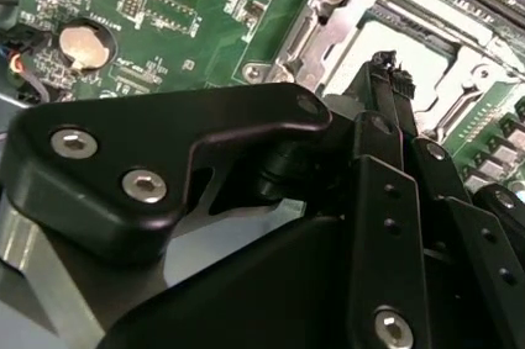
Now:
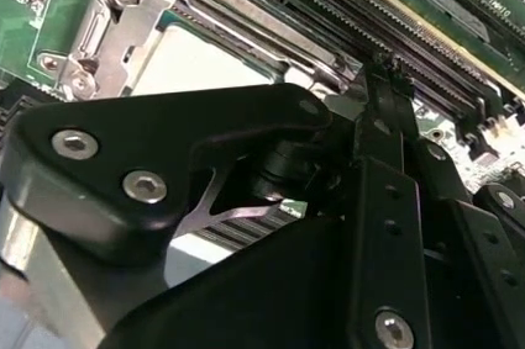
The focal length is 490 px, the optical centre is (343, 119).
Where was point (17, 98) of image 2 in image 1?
hidden
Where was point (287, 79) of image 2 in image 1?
[459, 57]
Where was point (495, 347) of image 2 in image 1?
on the gripper
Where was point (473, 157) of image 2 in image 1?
out of view
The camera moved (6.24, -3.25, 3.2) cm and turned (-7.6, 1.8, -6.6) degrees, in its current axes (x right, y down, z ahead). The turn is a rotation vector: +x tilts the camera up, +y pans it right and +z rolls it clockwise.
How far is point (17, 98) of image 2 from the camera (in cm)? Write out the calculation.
In image 1: hidden, so can't triangulate
Estimated depth ≈ 17.6 cm
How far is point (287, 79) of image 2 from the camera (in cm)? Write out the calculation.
In image 1: (459, 57)
Lens distortion: small
With the camera's turn undone = (459, 57) rotated by (7.6, -1.8, 6.6) degrees = (456, 4)
Parallax in x = 456 − 287 = 169 px
Pixels from centre = 456 − 343 = 113 px
Depth = (focal length × move right − pixels from centre × move ahead) ÷ parallax = (490 × 6.24 − 113 × 3.2) ÷ 169 = (3057.6 − 361.6) ÷ 169 = 2696 ÷ 169 = 16.0 cm
